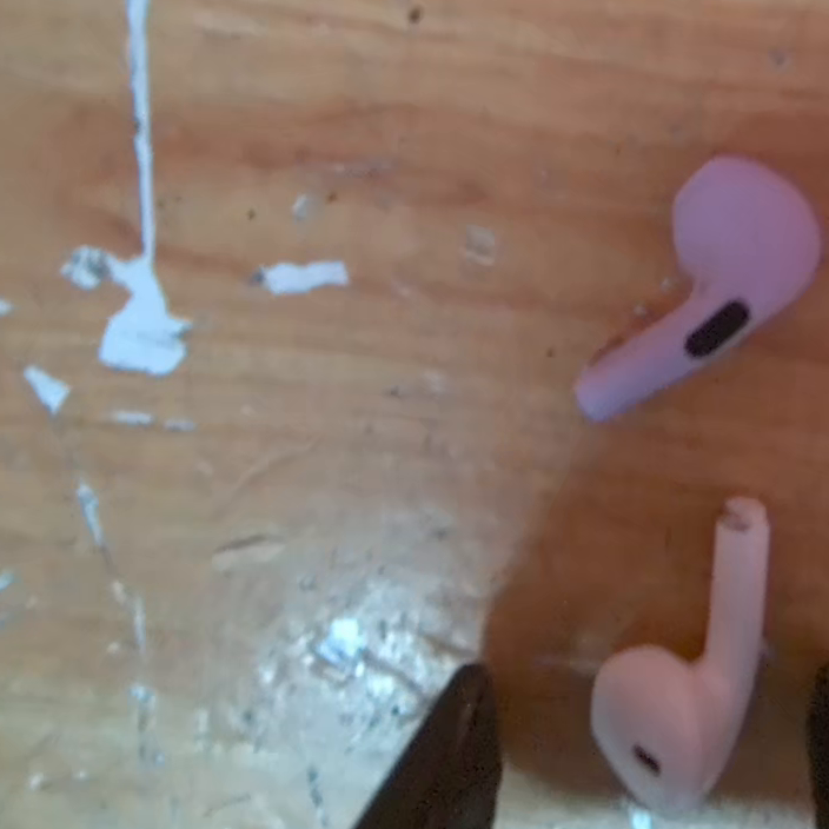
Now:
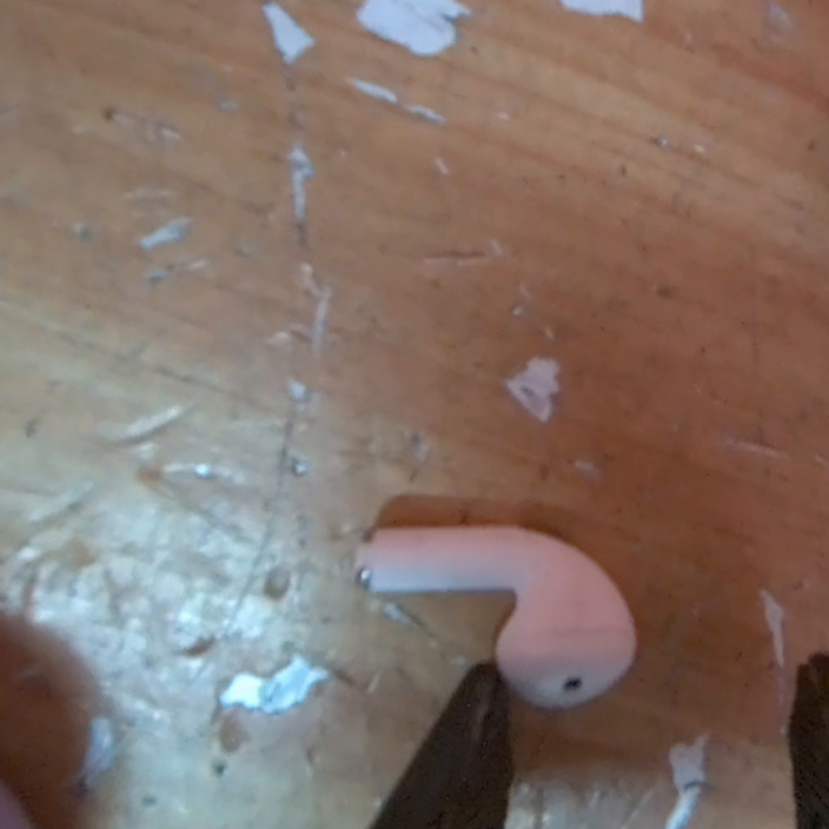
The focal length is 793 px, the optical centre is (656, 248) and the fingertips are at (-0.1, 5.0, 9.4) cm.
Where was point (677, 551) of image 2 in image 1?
[522, 772]
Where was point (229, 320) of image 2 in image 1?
[68, 643]
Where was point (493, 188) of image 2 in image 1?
[256, 476]
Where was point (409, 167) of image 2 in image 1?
[178, 476]
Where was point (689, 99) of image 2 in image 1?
[414, 344]
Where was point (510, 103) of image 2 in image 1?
[249, 395]
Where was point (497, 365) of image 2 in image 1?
[303, 635]
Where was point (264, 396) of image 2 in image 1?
[114, 701]
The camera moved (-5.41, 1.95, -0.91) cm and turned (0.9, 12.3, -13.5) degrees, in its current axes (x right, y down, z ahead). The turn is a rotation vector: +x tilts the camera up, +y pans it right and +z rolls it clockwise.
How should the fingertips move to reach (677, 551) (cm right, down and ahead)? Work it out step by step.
In image 1: (522, 772)
Lens distortion: small
Without the rotation = (522, 772) rotated by (-0.9, -12.3, 13.5) degrees = (201, 762)
Shift in x = 201 - 677 = -476 px
Pixels from centre = 201 - 656 = -455 px
Depth = (focal length * move right - pixels from centre * move ahead) / shift = (793 * (-5.41) - (-455) * (-0.91)) / (-476) = (-4290.13 - 414.05) / (-476) = -4704.18 / (-476) = 9.9 cm
Right of the camera: about 0.3 cm
Down from the camera: about 3.5 cm
From the fingertips = (right, down, depth) - fingertips = (0.3, 3.5, 9.9) - (-0.1, 5.0, 9.4) = (0.4, -1.5, 0.5) cm
Between the fingers? maybe
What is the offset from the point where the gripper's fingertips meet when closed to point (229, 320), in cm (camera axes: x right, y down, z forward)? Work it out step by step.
In image 1: (68, 643)
Lens distortion: small
Without the rotation = (68, 643) rotated by (-0.9, -12.3, 13.5) degrees = (-364, 546)
Shift in x = -364 - 229 = -593 px
Pixels from centre = -364 - 656 = -1020 px
Depth = (focal length * move right - pixels from centre * move ahead) / shift = (793 * (-5.41) - (-1020) * (-0.91)) / (-593) = (-4290.13 - 928.2) / (-593) = -5218.33 / (-593) = 8.8 cm
Right of the camera = (x - centre x) * depth / focal length = (229 - 656) * 8.8 / 793 = -4.7 cm
Down from the camera = (y - centre y) * depth / focal length = (320 - 248) * 8.8 / 793 = 0.8 cm
From the fingertips = (right, down, depth) - fingertips = (-4.7, 0.8, 8.8) - (-0.1, 5.0, 9.4) = (-4.6, -4.2, -0.6) cm
Between the fingers? no
